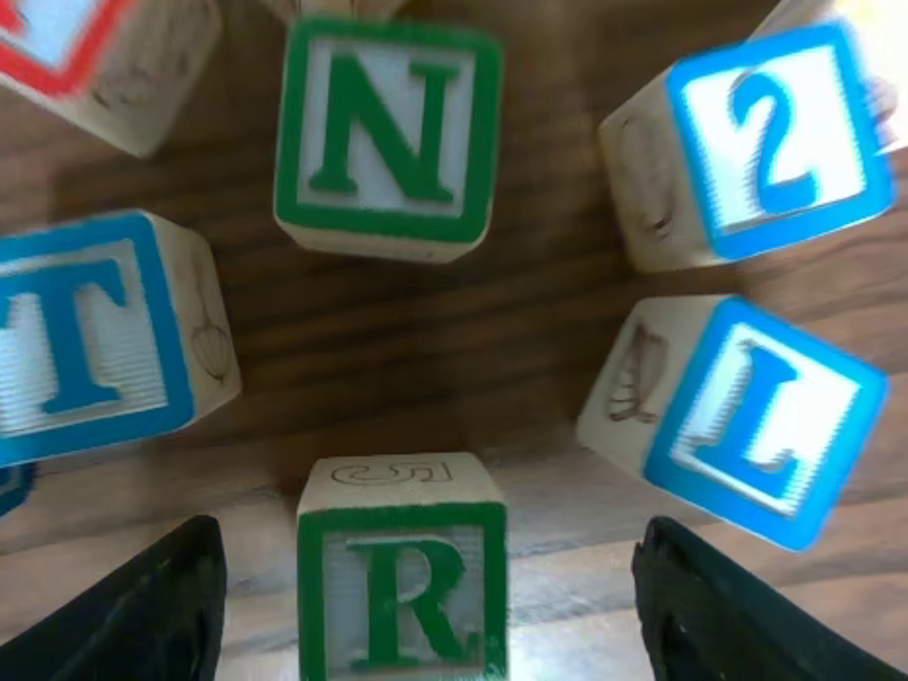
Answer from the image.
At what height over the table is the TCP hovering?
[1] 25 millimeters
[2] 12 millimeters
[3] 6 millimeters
[1]
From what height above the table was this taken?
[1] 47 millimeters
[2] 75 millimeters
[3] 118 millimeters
[3]
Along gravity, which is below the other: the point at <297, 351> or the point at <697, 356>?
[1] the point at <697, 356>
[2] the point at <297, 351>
[2]
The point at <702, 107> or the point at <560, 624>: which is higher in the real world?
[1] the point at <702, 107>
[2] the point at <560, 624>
[1]
